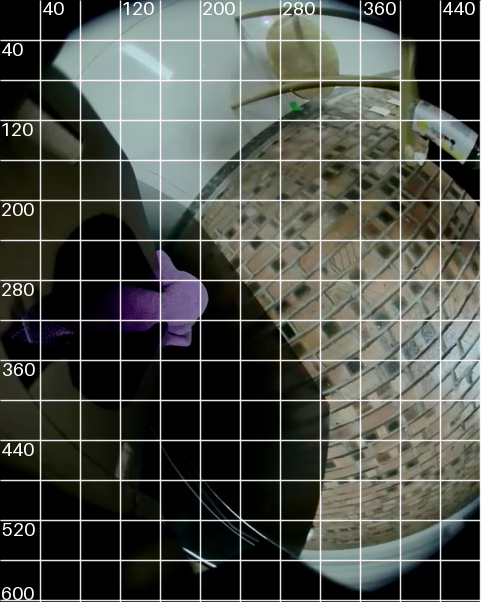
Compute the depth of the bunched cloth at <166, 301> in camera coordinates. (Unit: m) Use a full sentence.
The picture puts the bunched cloth at <166, 301> at a depth of 0.098 m.
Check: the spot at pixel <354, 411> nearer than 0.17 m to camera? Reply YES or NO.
NO.
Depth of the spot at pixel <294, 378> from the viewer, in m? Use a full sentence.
Looking through the camera, the spot at pixel <294, 378> is about 0.294 m away.
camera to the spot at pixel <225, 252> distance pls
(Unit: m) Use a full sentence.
From where the picture was taken, the spot at pixel <225, 252> is about 0.542 m away.
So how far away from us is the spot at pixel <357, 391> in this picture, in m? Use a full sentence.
The spot at pixel <357, 391> is at a depth of 0.280 m.
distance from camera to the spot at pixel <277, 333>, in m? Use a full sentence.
Seen from the camera, the spot at pixel <277, 333> lies at a depth of 0.395 m.
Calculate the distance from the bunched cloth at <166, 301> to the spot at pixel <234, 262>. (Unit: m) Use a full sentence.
The actual distance between the bunched cloth at <166, 301> and the spot at pixel <234, 262> is close to 0.452 m.
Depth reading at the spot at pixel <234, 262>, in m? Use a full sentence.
The spot at pixel <234, 262> is at a depth of 0.518 m.
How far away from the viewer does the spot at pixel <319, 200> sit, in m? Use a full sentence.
The picture puts the spot at pixel <319, 200> at a depth of 0.358 m.
